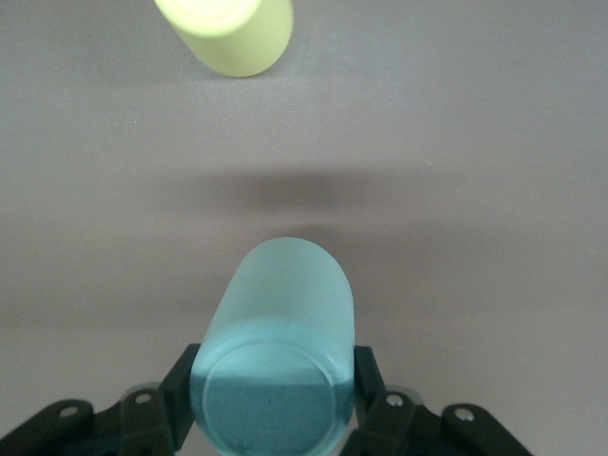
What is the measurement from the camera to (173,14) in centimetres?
17.3

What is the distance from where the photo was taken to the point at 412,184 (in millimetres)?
278

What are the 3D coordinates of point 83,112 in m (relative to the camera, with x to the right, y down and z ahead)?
(-0.162, -0.085, 0.263)

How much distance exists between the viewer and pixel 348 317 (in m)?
0.152

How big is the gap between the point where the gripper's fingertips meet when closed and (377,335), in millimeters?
169

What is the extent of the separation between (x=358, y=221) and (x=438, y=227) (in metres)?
0.063

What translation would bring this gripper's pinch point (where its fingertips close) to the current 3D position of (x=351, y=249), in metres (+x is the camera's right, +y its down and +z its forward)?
(0.046, -0.044, 0.128)

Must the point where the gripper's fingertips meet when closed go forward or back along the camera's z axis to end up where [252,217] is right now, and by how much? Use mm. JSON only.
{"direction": "forward", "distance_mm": 121}

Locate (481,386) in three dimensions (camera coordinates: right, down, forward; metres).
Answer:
(0.157, 0.141, 0.328)

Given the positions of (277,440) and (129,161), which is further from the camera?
(129,161)

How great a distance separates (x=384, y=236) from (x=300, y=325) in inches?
7.24

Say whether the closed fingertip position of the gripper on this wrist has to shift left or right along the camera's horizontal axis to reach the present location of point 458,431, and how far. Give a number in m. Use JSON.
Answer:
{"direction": "right", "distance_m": 0.051}

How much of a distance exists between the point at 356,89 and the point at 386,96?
22 millimetres

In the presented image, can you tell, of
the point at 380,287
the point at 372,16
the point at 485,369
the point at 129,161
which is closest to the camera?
the point at 372,16

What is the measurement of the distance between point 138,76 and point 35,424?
22.9cm

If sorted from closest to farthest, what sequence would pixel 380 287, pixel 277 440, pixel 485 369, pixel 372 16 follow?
1. pixel 277 440
2. pixel 372 16
3. pixel 380 287
4. pixel 485 369

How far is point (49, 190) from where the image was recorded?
27.9 centimetres

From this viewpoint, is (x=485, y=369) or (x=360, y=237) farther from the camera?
(x=485, y=369)

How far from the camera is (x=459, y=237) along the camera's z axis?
290mm

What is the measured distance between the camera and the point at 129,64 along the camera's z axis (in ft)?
0.836

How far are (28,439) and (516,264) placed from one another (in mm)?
316

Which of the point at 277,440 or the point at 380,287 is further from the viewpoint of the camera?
the point at 380,287

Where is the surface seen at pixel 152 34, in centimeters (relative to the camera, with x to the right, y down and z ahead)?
(-10.6, -13.4, 25.0)

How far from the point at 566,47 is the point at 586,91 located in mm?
35

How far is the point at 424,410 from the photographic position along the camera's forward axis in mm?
115

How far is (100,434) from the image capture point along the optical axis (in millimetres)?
105

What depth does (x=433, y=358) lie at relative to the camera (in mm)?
320
